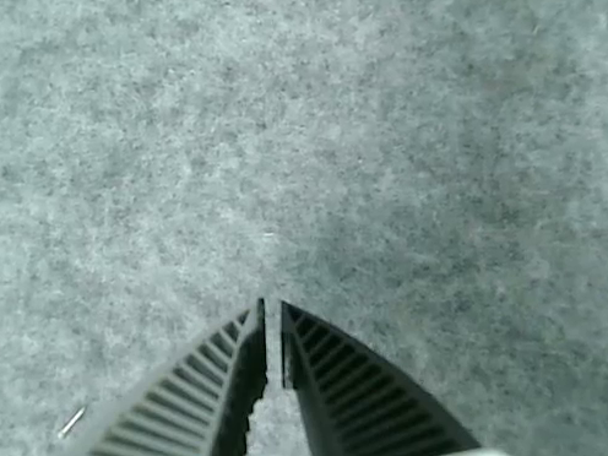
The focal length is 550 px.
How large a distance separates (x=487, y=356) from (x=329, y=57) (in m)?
0.095

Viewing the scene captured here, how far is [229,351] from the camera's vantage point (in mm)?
109

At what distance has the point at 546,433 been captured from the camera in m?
0.149

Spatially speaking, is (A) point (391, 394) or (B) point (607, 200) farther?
(B) point (607, 200)

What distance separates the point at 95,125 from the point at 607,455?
0.169 metres

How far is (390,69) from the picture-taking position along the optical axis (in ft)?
0.517

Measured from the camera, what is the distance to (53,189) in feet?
0.525

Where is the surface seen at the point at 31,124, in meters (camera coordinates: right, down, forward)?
(-0.078, -0.030, 0.162)

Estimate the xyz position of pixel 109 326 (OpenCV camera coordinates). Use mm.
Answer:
(-54, 27, 157)

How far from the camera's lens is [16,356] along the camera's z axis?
0.518ft

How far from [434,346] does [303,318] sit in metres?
0.052

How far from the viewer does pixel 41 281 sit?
0.159 meters

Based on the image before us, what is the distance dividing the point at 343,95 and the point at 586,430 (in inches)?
4.50

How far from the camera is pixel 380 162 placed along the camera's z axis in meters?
0.156

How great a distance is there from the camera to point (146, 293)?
0.157 meters

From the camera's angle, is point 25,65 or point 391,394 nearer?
point 391,394

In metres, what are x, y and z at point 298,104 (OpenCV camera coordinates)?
(-0.002, -0.035, 0.158)

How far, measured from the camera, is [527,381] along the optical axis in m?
0.150

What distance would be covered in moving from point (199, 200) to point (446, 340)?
7.9 centimetres

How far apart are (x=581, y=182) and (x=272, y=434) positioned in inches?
4.35

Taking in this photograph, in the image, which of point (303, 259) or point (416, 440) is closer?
point (416, 440)
